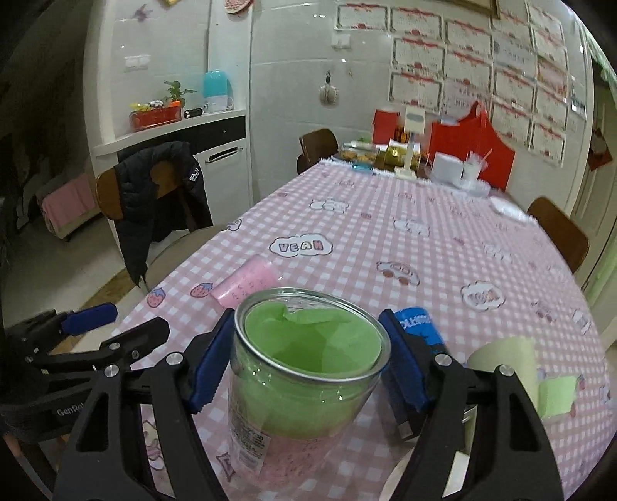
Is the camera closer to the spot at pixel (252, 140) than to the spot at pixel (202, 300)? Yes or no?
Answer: no
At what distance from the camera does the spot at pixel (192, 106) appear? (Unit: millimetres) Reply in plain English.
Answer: 1131 millimetres.
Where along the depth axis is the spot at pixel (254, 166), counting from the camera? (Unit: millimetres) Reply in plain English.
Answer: 1494 millimetres, roughly.
